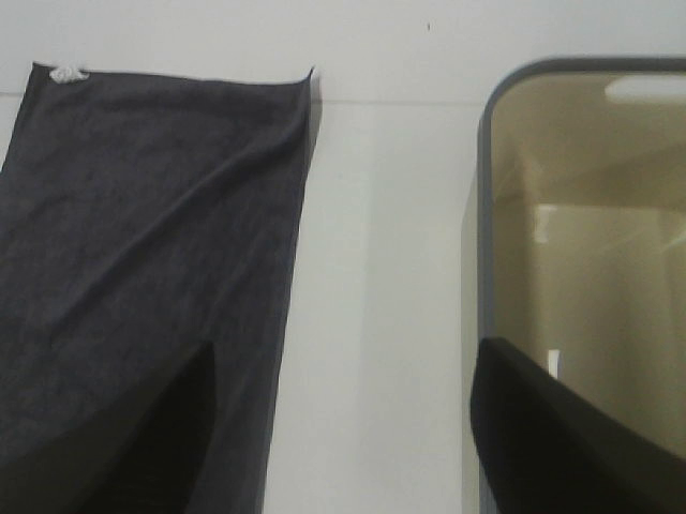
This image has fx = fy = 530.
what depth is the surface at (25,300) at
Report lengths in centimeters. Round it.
52cm
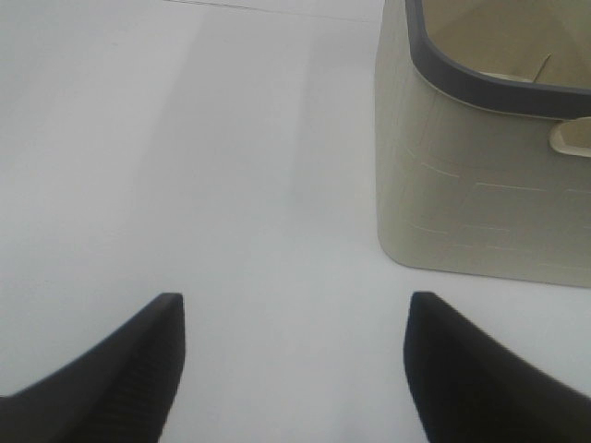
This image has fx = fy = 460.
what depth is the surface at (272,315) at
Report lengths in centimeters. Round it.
38cm
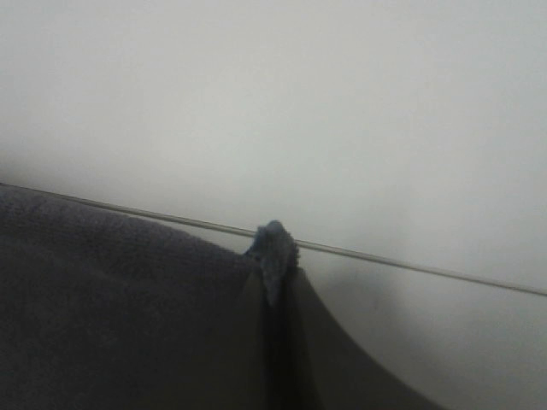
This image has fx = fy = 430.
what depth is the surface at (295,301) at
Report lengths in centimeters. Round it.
10cm
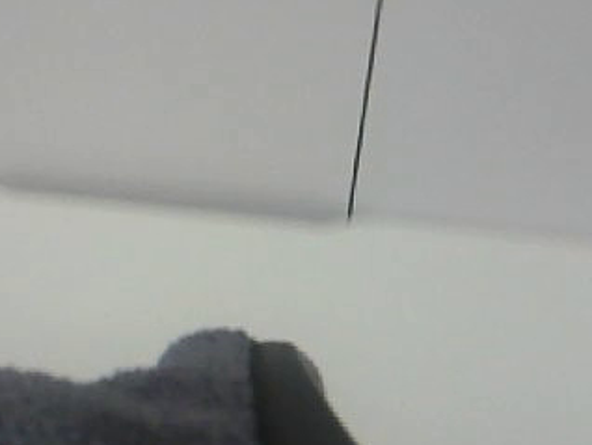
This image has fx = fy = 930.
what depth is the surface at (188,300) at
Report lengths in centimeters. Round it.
62cm
